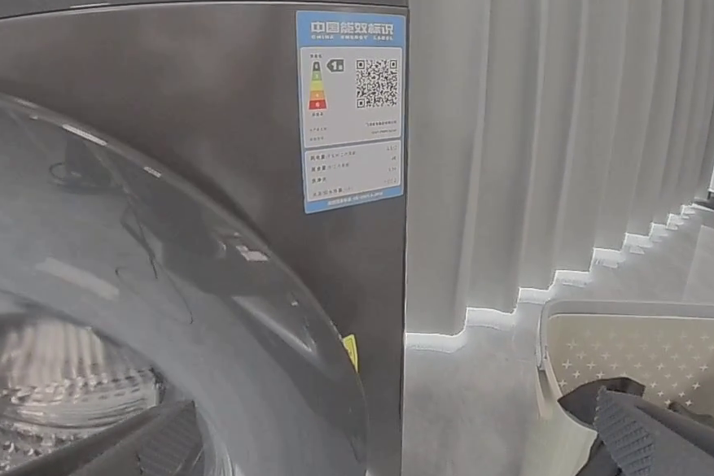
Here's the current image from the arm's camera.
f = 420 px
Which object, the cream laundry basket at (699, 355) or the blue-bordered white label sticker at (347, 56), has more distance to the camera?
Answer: cream laundry basket
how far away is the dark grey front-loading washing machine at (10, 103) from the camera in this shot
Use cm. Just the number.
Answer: 12.3
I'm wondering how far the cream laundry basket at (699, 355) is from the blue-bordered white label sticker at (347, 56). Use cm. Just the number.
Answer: 71.2
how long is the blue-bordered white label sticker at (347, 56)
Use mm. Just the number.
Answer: 108
